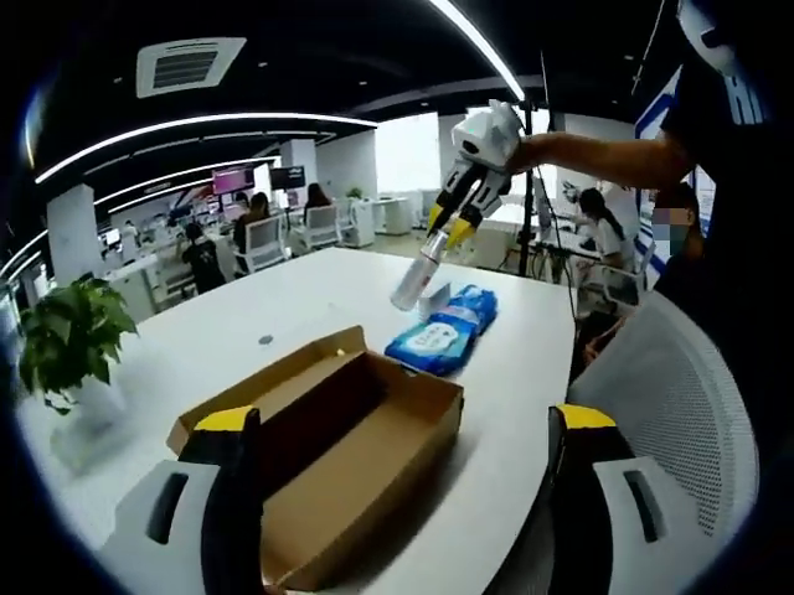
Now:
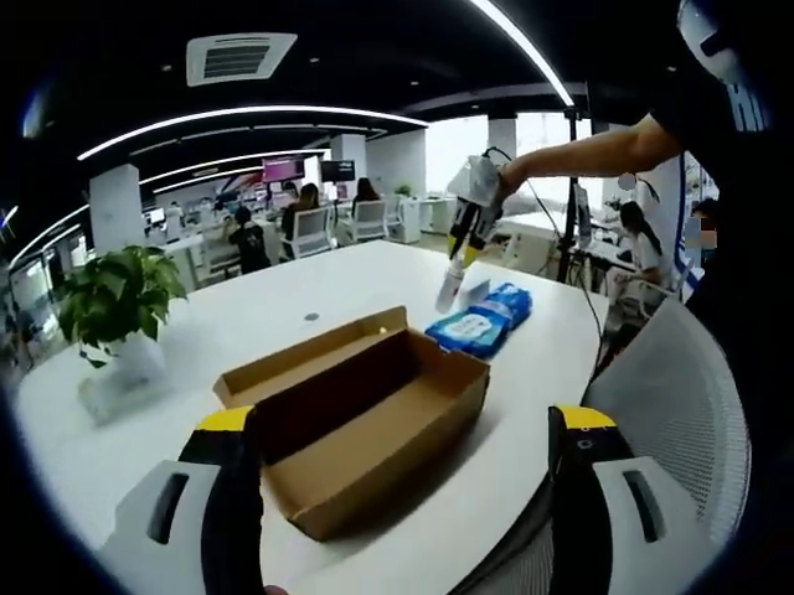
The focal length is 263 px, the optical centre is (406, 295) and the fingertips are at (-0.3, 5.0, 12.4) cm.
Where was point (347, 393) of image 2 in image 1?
[311, 429]
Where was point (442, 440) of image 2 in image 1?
[423, 470]
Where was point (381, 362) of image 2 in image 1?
[343, 388]
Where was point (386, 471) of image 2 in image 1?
[371, 515]
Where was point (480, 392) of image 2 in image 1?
[456, 414]
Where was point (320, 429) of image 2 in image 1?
[289, 471]
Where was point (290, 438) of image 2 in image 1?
[261, 484]
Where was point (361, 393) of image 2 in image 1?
[326, 427]
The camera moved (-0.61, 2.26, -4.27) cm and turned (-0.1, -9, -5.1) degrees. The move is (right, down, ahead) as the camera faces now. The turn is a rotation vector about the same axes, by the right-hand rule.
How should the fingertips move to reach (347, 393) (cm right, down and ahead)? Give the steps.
Match in image 1: (311, 429)
Lens distortion: too large to triangulate
Depth by eye ≈ 34.8 cm
Right of the camera ≈ -8.2 cm
Down from the camera ≈ 13.9 cm
From the fingertips = (right, down, depth) - fingertips = (-8.2, 13.9, 34.8) - (-0.3, 5.0, 12.4) = (-7.9, 8.9, 22.4) cm
Between the fingers? no
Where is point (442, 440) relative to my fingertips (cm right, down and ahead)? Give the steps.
Match in image 1: (423, 470)
Lens distortion: too large to triangulate
Depth by eye ≈ 27.2 cm
Right of the camera ≈ 4.2 cm
Down from the camera ≈ 17.0 cm
From the fingertips = (right, down, depth) - fingertips = (4.2, 17.0, 27.2) - (-0.3, 5.0, 12.4) = (4.5, 12.0, 14.8) cm
Between the fingers? no
